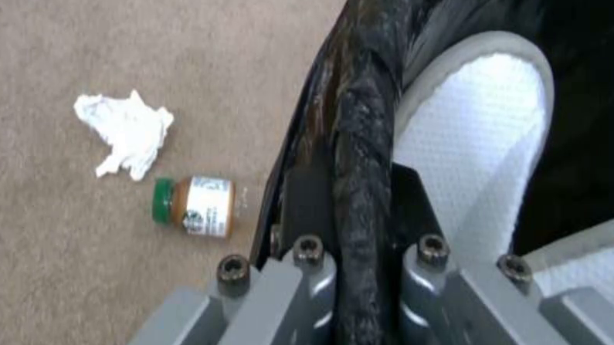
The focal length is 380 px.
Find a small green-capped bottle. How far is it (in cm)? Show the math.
Pixel: (197, 205)
Endpoints: (152, 201), (232, 209)
Apparent size = √((232 - 152)² + (209 - 201)²) = 80 px
True size ≈ 9.1 cm
Depth = focal length · true size / apparent size = 380 · 9.1 / 80 = 43.2 cm
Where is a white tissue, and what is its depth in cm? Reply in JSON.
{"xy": [126, 130], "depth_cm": 47.7}
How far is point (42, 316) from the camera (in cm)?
37.7
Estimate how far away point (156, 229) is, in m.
0.451
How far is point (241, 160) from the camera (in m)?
0.529
